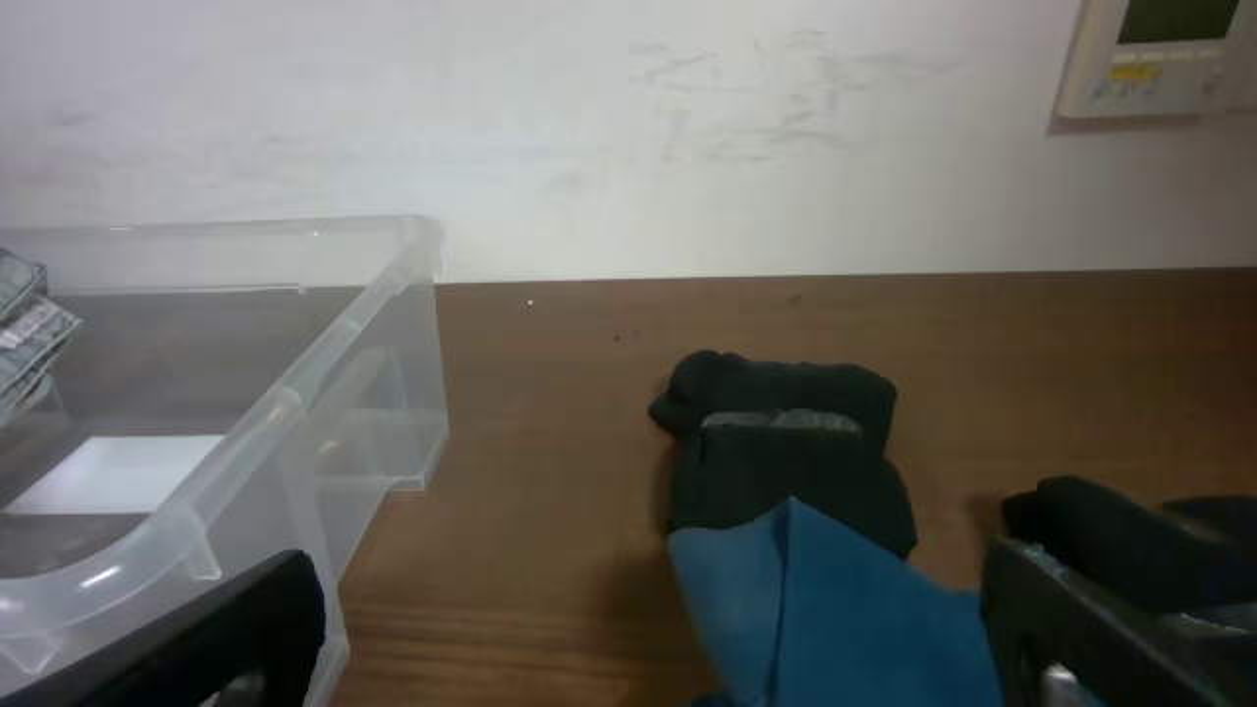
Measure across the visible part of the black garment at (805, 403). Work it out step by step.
True size ≈ 13.9 cm
Endpoints: (666, 391), (893, 411)
Size in the image = √((893 − 666)² + (411 − 391)²) = 228 px
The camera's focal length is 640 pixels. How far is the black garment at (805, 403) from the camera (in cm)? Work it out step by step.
Depth = focal length × true size / size in the image = 640 × 13.9 / 228 = 39.0 cm
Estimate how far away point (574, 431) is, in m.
0.417
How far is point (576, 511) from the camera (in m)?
0.353
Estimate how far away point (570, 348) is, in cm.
51.5
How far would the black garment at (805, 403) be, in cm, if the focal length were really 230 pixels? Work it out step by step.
Depth = focal length × true size / size in the image = 230 × 13.9 / 228 = 14.0 cm
